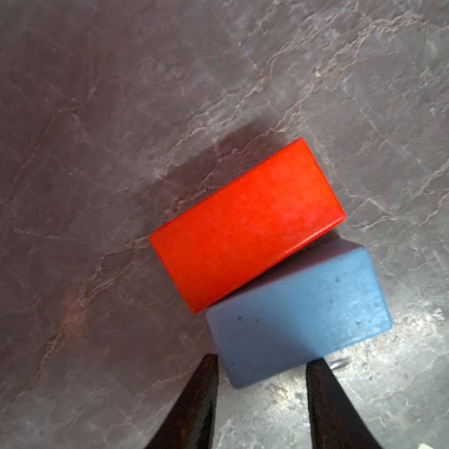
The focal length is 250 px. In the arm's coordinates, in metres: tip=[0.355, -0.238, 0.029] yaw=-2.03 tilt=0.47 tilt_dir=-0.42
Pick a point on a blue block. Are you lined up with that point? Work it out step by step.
Blue block: at (297, 311)
Going straight down, the gripper lands at: (262, 365)
Offset right in the image ≈ 0.011 m
Offset up in the image ≈ 0.023 m
Image right, in the arm's axes = (cos(yaw), sin(yaw)) = (cos(-2.03), sin(-2.03)) = (-0.443, -0.896)
Image up, in the arm's axes = (-sin(yaw), cos(yaw)) = (0.896, -0.443)
Move = offset right × image right + offset up × image up = 0.011 × (-0.443, -0.896) + 0.023 × (0.896, -0.443) = (0.016, -0.020) m
Goal = tip + move = (0.355, -0.238) + (0.016, -0.020) = (0.371, -0.258) m
Length of the move = √(0.016² + (-0.020)²) = 0.026 m
Lined up (within 0.02 m)? 0.026 ≥ 0.02, so no
